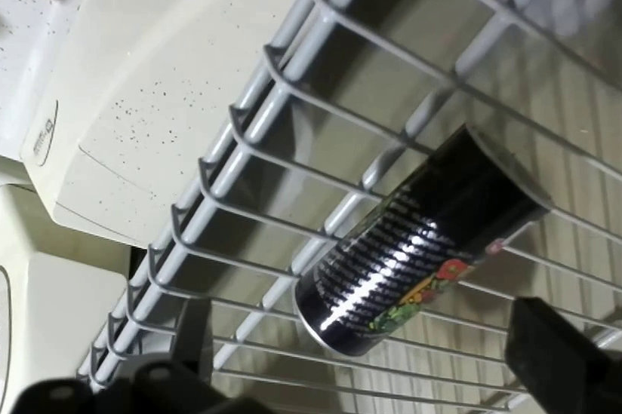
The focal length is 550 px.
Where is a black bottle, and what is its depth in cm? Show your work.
Position in the image: (414, 246)
Endpoints: (312, 336), (514, 160)
Apparent size = √((514 - 312)² + (336 - 160)²) = 268 px
Actual size ≈ 9.4 cm
Distance = focal length × actual size / apparent size = 550 × 9.4 / 268 = 19.3 cm
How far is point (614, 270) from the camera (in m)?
0.302
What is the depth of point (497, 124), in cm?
20.1
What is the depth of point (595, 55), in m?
0.191
